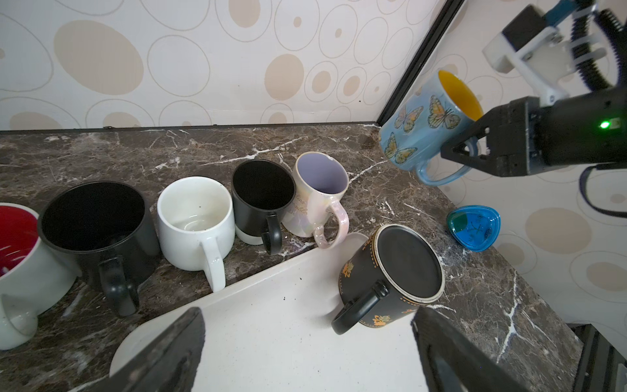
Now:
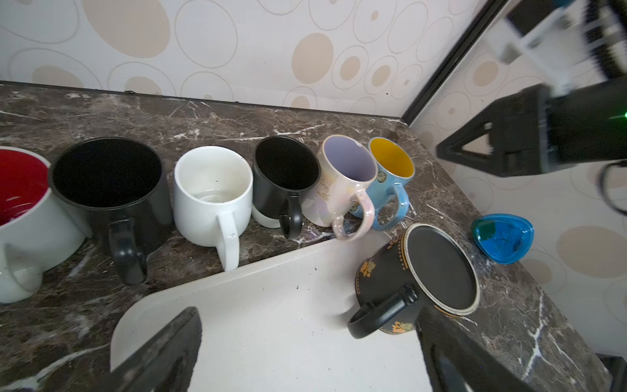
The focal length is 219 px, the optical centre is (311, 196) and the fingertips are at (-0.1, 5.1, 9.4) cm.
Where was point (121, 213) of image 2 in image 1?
[110, 252]
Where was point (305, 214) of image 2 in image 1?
[287, 228]
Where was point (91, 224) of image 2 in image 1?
[81, 265]
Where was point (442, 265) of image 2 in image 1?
[410, 259]
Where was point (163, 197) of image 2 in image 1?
[149, 230]
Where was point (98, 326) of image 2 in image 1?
[95, 360]
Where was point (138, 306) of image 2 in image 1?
[133, 335]
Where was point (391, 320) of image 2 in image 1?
[368, 314]
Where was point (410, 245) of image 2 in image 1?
[380, 245]
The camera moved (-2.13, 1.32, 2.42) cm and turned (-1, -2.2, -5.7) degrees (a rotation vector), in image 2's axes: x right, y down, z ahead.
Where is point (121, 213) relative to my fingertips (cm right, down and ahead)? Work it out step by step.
Same point in image 1: (110, 252)
Lens distortion: small, but non-square pixels can throw off triangulation
Depth by eye ~ 18.6 cm
Right of the camera = (x - centre x) * depth / focal length = (121 - 311) * 18.6 / 219 = -16.1 cm
Down from the camera = (y - centre y) * depth / focal length = (213 - 196) * 18.6 / 219 = 1.4 cm
From the fingertips = (right, down, depth) - fingertips = (-16.1, 1.4, 18.6) - (-0.1, 5.1, 9.4) = (-16.0, -3.7, 9.2) cm
Would the fingertips close on that exact spot? no
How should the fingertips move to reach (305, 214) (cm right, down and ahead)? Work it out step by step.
Same point in image 1: (287, 228)
Lens distortion: small
Corrected for the turn = (287, 228) rotated by (1, 2.2, 5.7) degrees = (293, 222)
Shift in x = 293 - 305 = -12 px
Pixels from centre = 293 - 311 = -18 px
Depth = (focal length * move right - pixels from centre * move ahead) / shift = (219 * (-2.13) - (-18) * 2.42) / (-12) = (-466.47 - (-43.56)) / (-12) = -422.91 / (-12) = 35.2 cm
Right of the camera ~ -0.9 cm
Down from the camera ~ 2.7 cm
From the fingertips = (right, down, depth) - fingertips = (-0.9, 2.7, 35.2) - (-0.1, 5.1, 9.4) = (-0.8, -2.4, 25.8) cm
Would the fingertips close on that exact spot? no
